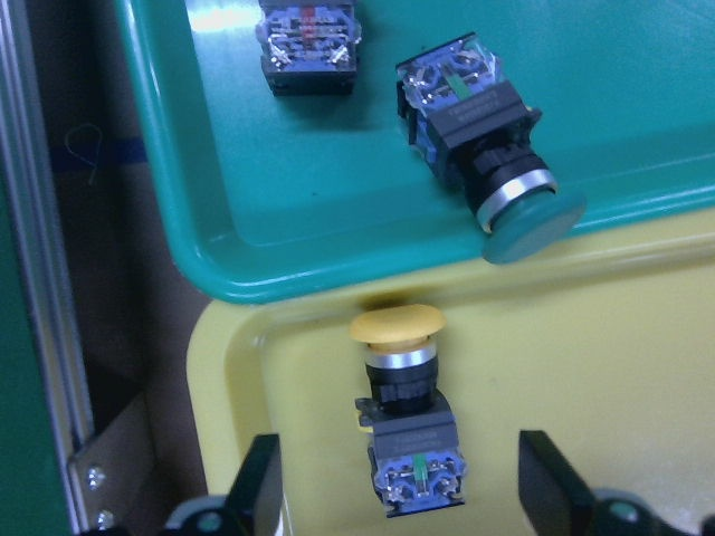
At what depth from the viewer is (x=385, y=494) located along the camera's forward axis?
205 millimetres

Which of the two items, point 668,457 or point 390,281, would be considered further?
point 668,457

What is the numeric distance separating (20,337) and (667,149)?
0.252m

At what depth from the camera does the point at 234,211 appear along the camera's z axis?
0.211m

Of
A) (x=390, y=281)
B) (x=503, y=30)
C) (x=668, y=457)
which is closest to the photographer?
(x=390, y=281)

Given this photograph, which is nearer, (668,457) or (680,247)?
(680,247)

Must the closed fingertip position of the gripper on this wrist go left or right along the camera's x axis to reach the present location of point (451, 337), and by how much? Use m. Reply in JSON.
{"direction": "right", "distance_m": 0.029}

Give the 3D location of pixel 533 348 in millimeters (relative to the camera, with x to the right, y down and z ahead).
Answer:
(77, 36, 231)

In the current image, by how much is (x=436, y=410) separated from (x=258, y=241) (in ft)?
0.318

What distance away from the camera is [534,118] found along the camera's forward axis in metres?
0.181

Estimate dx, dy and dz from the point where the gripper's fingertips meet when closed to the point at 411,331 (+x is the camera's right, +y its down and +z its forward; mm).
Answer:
(8, -34, 33)

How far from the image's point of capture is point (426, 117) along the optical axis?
7.16 inches

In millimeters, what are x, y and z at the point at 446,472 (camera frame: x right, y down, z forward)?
(34, 81, 205)

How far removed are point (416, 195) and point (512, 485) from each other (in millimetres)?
138

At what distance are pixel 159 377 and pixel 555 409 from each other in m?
0.175

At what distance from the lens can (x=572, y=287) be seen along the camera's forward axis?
230 millimetres

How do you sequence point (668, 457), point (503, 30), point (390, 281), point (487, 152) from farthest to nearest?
1. point (668, 457)
2. point (503, 30)
3. point (390, 281)
4. point (487, 152)

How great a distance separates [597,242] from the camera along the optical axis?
0.660ft

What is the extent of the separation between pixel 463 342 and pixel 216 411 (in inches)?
4.21

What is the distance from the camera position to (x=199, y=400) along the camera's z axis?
0.632 ft

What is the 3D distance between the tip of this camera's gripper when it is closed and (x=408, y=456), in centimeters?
4.5

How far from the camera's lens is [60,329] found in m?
0.162

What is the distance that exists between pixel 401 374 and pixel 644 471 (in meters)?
0.135

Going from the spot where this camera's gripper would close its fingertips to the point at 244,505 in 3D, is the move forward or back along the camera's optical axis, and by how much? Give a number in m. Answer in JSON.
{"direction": "back", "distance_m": 0.046}

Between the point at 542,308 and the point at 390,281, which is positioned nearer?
the point at 390,281

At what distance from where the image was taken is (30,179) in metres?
0.156

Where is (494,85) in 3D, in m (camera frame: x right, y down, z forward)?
(0.047, -0.064, 0.181)
